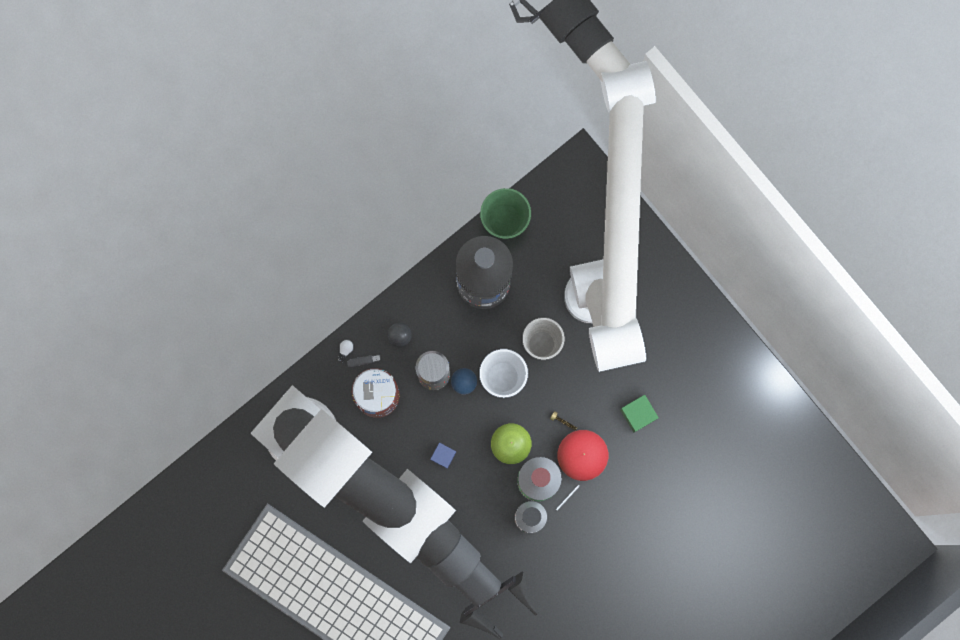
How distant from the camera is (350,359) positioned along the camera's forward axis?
142.81 inches

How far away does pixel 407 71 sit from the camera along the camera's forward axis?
4433mm

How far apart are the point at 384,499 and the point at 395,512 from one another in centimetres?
3.5

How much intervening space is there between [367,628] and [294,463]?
0.689 m

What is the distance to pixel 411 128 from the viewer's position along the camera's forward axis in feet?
14.503

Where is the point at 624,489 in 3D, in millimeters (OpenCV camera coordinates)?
(235, 276, 3615)

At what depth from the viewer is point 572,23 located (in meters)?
3.406

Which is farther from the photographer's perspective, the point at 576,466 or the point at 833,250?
the point at 833,250

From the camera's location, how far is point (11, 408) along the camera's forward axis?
4.360 m

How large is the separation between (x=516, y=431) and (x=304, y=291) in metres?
0.941

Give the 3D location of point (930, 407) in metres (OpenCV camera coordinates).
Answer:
(0.722, 0.140, 3.557)

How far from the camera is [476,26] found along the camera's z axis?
444.3cm

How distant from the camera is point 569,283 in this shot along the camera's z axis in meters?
3.616

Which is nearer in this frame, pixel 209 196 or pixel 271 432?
pixel 271 432

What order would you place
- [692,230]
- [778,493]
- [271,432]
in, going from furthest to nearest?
[692,230] → [778,493] → [271,432]

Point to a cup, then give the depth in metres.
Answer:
(505, 213), 3.658 metres

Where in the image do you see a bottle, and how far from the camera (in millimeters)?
[539, 479], 3448 millimeters

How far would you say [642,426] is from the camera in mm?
3582

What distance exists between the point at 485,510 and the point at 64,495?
110.0cm
